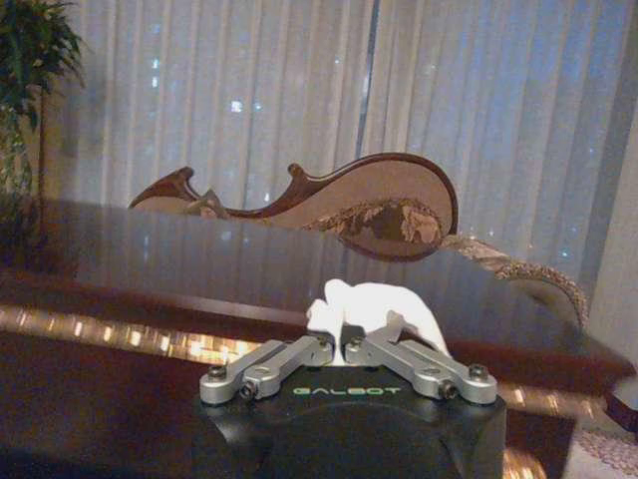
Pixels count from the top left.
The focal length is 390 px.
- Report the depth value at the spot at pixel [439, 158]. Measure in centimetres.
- 249.5 centimetres
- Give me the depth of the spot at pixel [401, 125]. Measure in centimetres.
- 249.8 centimetres
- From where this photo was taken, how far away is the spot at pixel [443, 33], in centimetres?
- 241.6 centimetres
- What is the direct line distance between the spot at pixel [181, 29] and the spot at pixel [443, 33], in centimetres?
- 166.9 centimetres
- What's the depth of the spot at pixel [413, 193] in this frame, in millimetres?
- 1872 millimetres
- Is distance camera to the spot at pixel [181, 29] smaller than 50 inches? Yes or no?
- No
